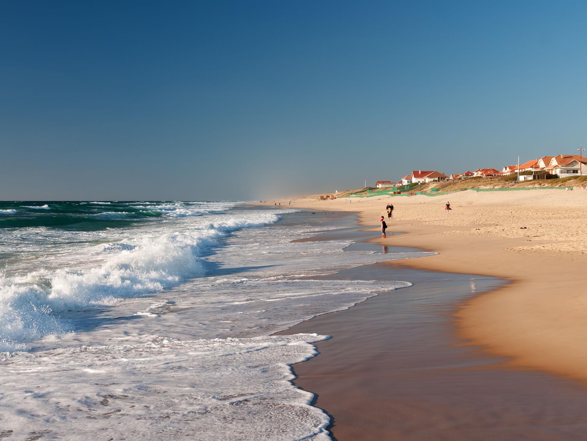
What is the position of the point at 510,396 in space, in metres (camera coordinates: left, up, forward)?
(-2.08, -1.68, 3.95)

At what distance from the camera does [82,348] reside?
606cm

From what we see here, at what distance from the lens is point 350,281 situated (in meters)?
10.7

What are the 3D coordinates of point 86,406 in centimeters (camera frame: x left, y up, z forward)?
(204, -183, 407)

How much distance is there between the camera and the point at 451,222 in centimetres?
2677

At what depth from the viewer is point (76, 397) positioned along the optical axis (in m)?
4.29

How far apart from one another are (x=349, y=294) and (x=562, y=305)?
3976 mm

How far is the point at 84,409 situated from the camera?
4.02m

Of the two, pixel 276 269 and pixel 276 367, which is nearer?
pixel 276 367

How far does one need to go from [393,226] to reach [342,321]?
20906 mm

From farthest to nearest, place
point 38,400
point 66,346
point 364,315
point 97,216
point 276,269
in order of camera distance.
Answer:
point 97,216 > point 276,269 > point 364,315 > point 66,346 > point 38,400

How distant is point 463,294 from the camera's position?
8633 millimetres

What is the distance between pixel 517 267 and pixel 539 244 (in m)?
4.28

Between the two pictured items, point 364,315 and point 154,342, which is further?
point 364,315

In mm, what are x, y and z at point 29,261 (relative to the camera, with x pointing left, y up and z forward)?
(9321, -1451, 14555)

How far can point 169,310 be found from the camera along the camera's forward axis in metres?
8.37

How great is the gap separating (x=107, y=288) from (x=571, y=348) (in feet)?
31.1

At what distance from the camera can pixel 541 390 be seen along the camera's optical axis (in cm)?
406

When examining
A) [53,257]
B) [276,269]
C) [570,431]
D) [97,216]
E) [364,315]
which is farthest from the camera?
[97,216]

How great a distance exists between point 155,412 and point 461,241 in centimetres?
1591

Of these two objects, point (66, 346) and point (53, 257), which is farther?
point (53, 257)

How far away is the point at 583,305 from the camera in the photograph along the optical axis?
685 cm

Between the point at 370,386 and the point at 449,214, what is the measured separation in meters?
33.2
